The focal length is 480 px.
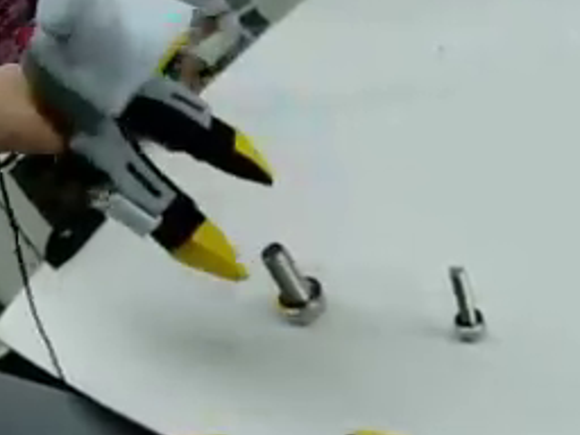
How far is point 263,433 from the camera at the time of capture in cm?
30.0

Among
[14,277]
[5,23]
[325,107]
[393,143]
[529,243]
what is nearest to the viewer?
[529,243]

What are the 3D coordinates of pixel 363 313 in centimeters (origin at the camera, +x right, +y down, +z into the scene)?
(5.4, 7.0, 34.5)

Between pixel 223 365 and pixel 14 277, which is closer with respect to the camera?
pixel 223 365

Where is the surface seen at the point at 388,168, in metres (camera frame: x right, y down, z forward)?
(0.098, -0.049, 0.471)

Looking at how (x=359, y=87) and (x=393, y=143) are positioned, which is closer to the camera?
(x=393, y=143)

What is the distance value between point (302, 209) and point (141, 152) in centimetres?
23.6

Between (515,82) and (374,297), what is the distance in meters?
0.320

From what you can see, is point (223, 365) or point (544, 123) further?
point (544, 123)

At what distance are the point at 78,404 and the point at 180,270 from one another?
17.4 cm

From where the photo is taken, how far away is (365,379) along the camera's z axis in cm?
30.2

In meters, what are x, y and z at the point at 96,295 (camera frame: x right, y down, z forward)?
(-0.226, 0.091, 0.525)

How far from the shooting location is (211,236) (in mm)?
288

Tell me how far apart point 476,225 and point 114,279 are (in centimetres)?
39.9

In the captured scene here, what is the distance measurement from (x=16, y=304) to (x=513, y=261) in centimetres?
62.7

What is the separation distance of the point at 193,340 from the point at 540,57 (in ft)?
1.662

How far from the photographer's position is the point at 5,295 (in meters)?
2.341

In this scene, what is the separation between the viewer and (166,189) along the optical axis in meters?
0.269

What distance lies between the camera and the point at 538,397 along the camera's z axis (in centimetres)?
23.8

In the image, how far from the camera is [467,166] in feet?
1.377

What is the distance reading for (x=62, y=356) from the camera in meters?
0.464

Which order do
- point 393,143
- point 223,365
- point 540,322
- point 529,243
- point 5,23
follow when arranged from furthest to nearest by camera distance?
point 5,23
point 393,143
point 223,365
point 529,243
point 540,322

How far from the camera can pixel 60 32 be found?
0.629ft
